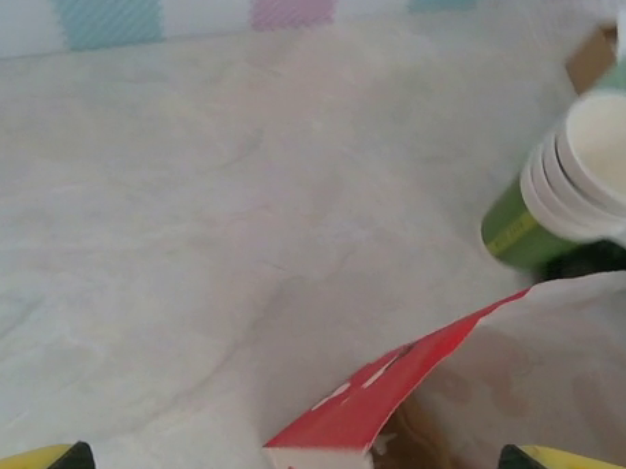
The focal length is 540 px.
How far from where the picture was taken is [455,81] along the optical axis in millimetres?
578

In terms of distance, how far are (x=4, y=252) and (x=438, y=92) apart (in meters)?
0.433

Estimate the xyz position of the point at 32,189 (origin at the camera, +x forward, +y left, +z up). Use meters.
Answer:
(0.439, 0.233, 0.038)

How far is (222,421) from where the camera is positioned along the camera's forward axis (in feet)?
1.281

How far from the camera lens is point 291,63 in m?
0.547

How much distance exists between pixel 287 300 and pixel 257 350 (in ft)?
0.162

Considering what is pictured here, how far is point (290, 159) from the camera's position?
49.9 cm

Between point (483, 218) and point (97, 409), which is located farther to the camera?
point (483, 218)

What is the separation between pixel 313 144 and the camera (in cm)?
51.1

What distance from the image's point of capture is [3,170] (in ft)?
1.448

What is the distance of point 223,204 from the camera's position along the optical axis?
1.531 feet

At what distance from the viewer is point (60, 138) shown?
18.24 inches

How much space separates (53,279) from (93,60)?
21.8 cm

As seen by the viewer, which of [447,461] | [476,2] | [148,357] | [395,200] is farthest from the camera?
[476,2]

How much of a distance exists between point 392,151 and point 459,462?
0.289m

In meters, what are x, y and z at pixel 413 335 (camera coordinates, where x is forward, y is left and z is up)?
(0.449, -0.084, -0.085)

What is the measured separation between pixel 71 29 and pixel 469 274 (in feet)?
1.371

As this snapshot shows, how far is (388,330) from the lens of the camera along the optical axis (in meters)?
0.447

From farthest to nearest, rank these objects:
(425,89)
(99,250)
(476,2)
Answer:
1. (476,2)
2. (425,89)
3. (99,250)

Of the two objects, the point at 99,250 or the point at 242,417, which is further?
the point at 99,250

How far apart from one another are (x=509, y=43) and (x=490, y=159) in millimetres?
163

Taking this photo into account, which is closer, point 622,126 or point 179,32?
point 622,126

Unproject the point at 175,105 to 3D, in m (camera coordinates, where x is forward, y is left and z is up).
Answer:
(0.500, 0.127, 0.118)
